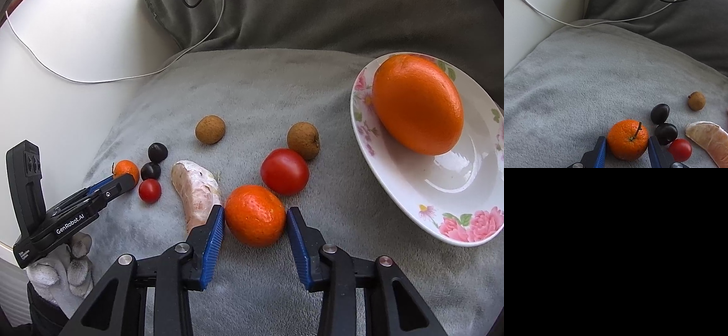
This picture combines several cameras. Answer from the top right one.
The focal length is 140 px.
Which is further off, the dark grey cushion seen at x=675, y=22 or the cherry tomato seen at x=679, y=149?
dark grey cushion
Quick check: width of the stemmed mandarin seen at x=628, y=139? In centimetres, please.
3.5
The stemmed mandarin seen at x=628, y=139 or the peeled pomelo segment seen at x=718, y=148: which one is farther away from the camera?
peeled pomelo segment
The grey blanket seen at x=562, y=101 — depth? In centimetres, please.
13.7
